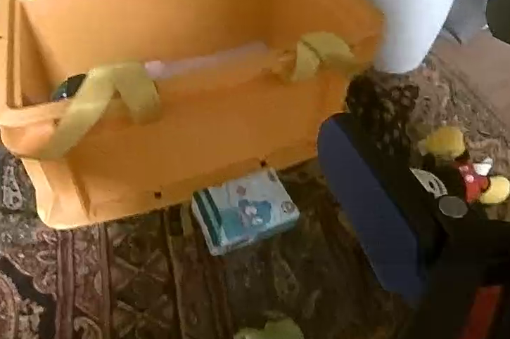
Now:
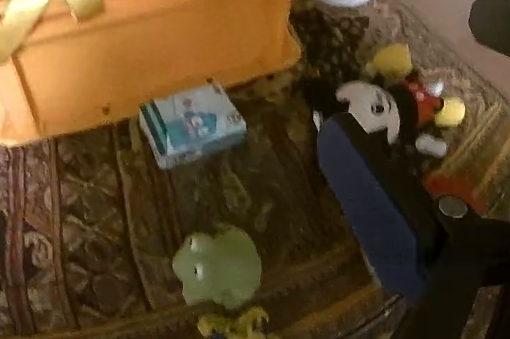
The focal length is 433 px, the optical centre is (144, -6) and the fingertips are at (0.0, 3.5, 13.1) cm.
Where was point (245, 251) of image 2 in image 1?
out of view
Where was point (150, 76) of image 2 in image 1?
[204, 163]
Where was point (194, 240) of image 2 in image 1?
[247, 336]
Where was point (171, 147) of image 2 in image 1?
[225, 238]
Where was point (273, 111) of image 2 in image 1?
[324, 195]
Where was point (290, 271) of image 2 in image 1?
out of view
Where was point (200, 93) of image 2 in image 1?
[254, 181]
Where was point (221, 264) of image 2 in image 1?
out of view
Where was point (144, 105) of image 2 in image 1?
[198, 193]
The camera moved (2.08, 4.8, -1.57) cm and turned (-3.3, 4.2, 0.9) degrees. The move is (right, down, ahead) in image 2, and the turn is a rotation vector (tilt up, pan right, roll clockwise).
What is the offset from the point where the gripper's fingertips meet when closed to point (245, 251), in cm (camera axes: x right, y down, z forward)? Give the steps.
Same point in image 1: out of view, so can't triangulate
Depth ≈ 23.4 cm
Right of the camera ≈ 6.4 cm
Down from the camera ≈ 16.4 cm
From the fingertips = (right, down, depth) − fingertips = (6.4, 16.4, 23.4) − (0.0, 3.5, 13.1) = (6.4, 12.9, 10.3) cm
Between the fingers? no
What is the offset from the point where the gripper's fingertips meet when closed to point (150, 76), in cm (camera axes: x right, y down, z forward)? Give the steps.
Same point in image 1: (204, 163)
Lens distortion: too large to triangulate
Depth ≈ 35.4 cm
Right of the camera ≈ 0.5 cm
Down from the camera ≈ 6.9 cm
From the fingertips = (right, down, depth) − fingertips = (0.5, 6.9, 35.4) − (0.0, 3.5, 13.1) = (0.5, 3.4, 22.3) cm
Between the fingers? no
